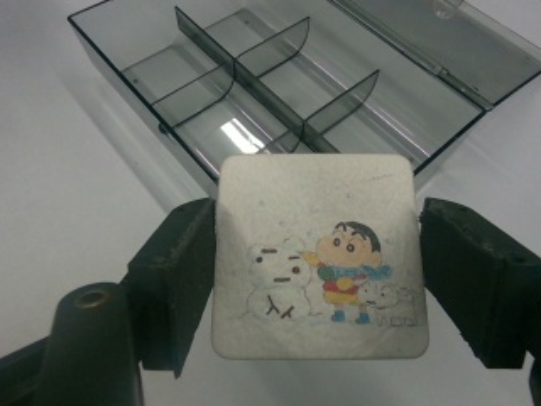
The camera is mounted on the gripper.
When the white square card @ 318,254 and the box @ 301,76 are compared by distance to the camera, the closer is the white square card.
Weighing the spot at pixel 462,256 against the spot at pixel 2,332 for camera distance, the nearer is the spot at pixel 462,256.
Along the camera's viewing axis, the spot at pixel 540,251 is 18.5 cm out.
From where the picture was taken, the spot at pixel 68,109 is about 22.5 cm away.
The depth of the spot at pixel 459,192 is 20.1 cm.
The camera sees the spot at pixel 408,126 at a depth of 22.0 cm.
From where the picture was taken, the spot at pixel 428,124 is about 22.1 cm away.
